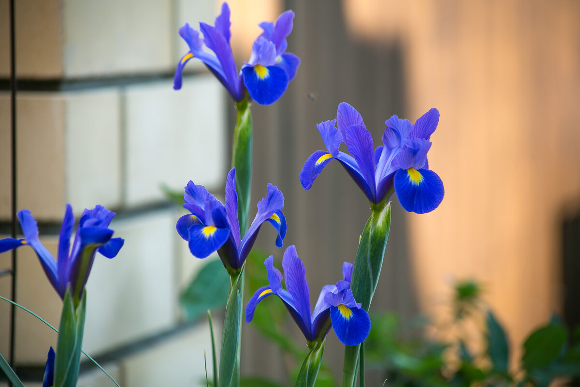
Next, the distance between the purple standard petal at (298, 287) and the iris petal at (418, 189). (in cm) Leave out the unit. 11.0
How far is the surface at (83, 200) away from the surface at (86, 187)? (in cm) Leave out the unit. 1.4
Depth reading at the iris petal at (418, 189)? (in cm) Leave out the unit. 51.8
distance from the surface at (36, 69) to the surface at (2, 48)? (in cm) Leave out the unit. 4.5
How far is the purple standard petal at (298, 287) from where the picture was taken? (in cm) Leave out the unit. 56.3
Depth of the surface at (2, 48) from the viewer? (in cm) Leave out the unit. 75.4
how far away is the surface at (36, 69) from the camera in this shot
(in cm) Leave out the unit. 79.1
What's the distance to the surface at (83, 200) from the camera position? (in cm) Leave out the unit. 82.5
